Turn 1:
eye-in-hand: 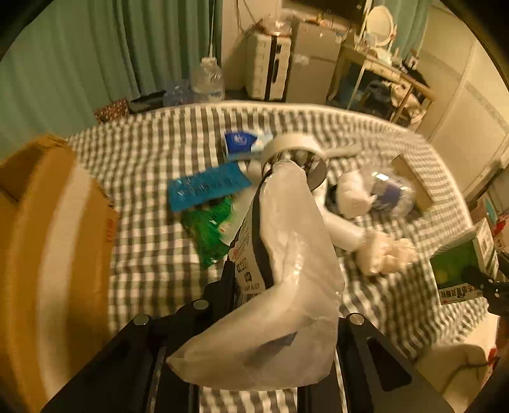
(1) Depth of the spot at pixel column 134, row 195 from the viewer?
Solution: about 24.6cm
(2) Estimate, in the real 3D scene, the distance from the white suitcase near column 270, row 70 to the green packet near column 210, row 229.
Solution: about 148.1cm
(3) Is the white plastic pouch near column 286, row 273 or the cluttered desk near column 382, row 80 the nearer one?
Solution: the white plastic pouch
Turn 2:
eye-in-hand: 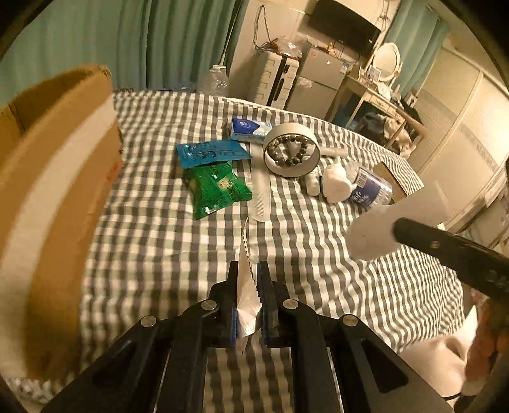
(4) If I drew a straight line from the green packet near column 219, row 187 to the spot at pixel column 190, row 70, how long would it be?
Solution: about 196.2cm
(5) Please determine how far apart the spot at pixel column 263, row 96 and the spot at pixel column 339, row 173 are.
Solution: about 142.5cm
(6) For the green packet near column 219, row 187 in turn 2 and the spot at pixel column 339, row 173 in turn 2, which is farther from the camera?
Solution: the spot at pixel column 339, row 173 in turn 2
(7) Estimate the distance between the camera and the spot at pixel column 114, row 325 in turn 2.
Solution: about 13.3cm
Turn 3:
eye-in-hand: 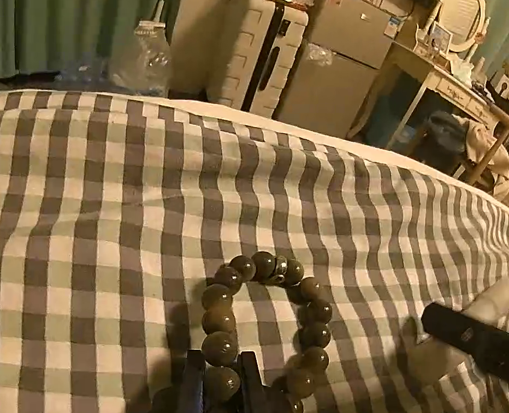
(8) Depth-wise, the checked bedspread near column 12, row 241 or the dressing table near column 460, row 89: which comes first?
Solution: the checked bedspread
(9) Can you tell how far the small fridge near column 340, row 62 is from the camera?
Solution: about 136.4cm
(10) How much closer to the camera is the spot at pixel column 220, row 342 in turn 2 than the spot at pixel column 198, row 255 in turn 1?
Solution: 15.2cm
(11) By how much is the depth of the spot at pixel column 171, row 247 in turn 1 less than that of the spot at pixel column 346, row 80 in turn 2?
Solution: 115.3cm
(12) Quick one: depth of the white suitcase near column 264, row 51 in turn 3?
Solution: about 127.8cm
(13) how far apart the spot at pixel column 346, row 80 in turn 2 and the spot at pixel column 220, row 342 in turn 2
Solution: about 212.1cm
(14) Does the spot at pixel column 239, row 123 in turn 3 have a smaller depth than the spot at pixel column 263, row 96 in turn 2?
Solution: yes
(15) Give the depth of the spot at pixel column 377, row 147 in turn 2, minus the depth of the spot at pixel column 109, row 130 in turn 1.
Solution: 14.6cm
